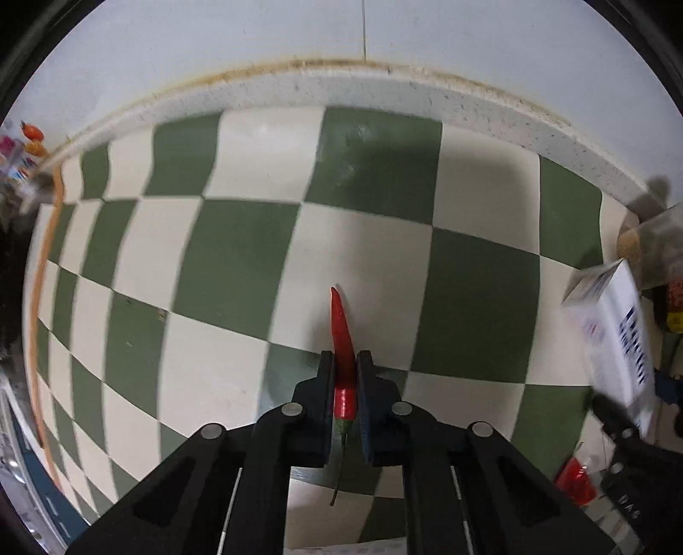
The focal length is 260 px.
* **farther from lens, point (232, 113) or point (295, 481):** point (232, 113)
* **point (277, 253) distance from viewpoint:** 5.4 in
* **point (517, 242) depth (from camera):** 5.0 in
* **point (253, 284) z distance from camera:** 5.3 in
